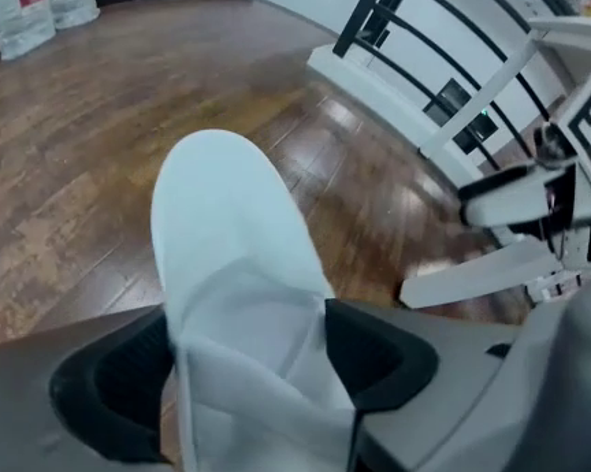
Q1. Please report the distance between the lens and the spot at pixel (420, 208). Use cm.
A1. Approximately 72.6 centimetres.

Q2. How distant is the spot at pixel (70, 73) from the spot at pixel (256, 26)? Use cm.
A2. Approximately 114.2 centimetres.

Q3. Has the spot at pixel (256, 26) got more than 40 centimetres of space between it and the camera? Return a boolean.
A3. True

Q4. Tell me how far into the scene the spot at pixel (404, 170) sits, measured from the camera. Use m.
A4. Approximately 0.789 metres.

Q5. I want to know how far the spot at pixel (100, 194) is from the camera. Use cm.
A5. Approximately 26.5 centimetres.

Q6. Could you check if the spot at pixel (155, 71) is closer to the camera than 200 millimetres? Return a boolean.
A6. False

